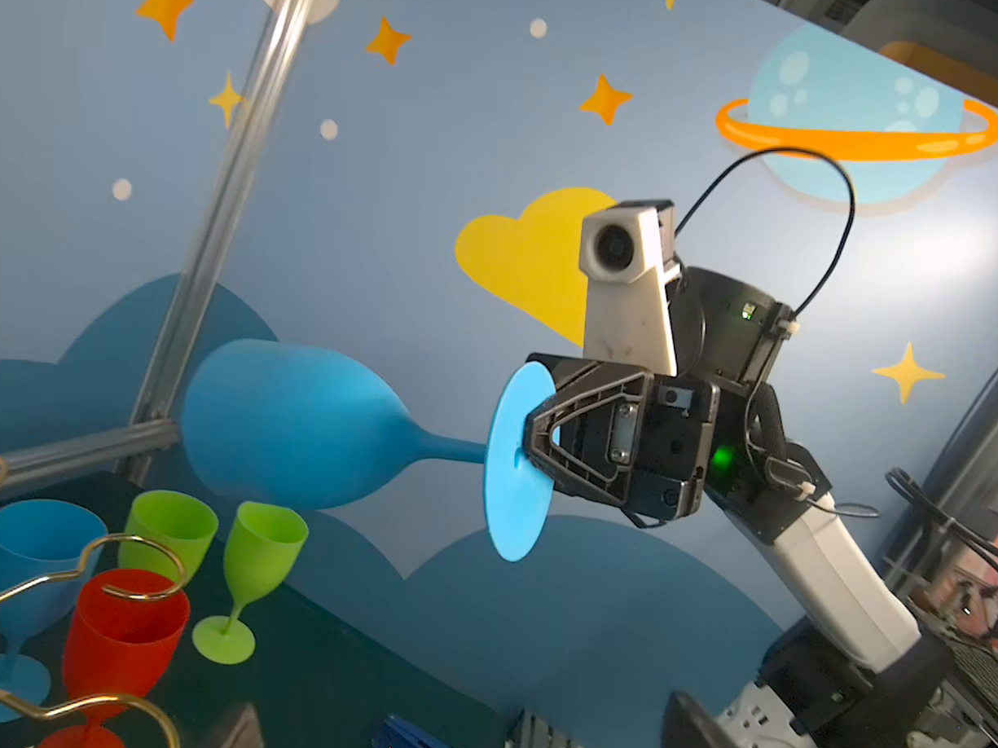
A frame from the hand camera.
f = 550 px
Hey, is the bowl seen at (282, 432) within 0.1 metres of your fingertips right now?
No.

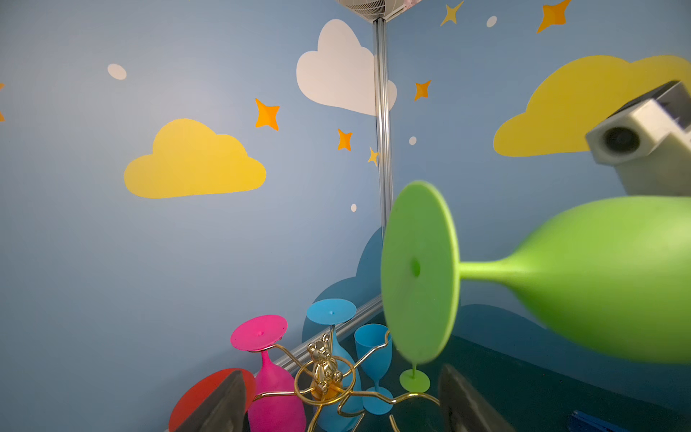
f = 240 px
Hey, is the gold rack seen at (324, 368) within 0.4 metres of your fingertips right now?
Yes.

